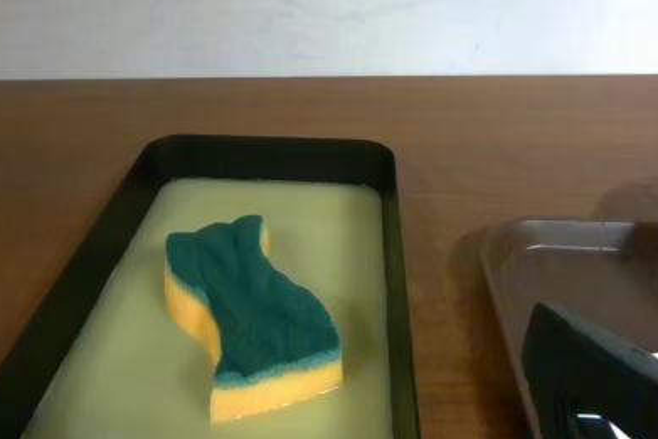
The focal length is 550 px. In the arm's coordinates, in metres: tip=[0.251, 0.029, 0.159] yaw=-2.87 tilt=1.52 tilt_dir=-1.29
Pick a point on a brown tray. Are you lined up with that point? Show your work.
Brown tray: pixel (606, 268)
Going straight down, the gripper lands: below the image
Offset right in the image ~ 0.205 m
Offset up in the image ~ 0.190 m
Image right, in the arm's axes = (cos(yaw), sin(yaw)) = (cos(-2.87), sin(-2.87)) = (-0.963, -0.268)
Image up, in the arm's axes = (-sin(yaw), cos(yaw)) = (0.268, -0.963)
Move = offset right * image right + offset up * image up = 0.205 * (-0.963, -0.268) + 0.190 * (0.268, -0.963) = (-0.146, -0.238) m
Target = tip + move = (0.251, 0.029) + (-0.146, -0.238) = (0.105, -0.209) m
Length of the move = sqrt((-0.146)**2 + (-0.238)**2) = 0.279 m
Lined up (within 0.02 m)? 0.279 >= 0.02, so no
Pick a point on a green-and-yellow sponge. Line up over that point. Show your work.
Green-and-yellow sponge: pixel (260, 320)
Going straight down, the gripper lands: below the image
Offset right in the image ~ -0.007 m
Offset up in the image ~ 0.130 m
Image right, in the arm's axes = (cos(yaw), sin(yaw)) = (cos(-2.87), sin(-2.87)) = (-0.963, -0.268)
Image up, in the arm's axes = (-sin(yaw), cos(yaw)) = (0.268, -0.963)
Move = offset right * image right + offset up * image up = -0.007 * (-0.963, -0.268) + 0.130 * (0.268, -0.963) = (0.042, -0.123) m
Target = tip + move = (0.251, 0.029) + (0.042, -0.123) = (0.293, -0.094) m
Length of the move = sqrt(0.042**2 + (-0.123)**2) = 0.130 m
Lined up already (within 0.02 m)? 0.130 >= 0.02, so no
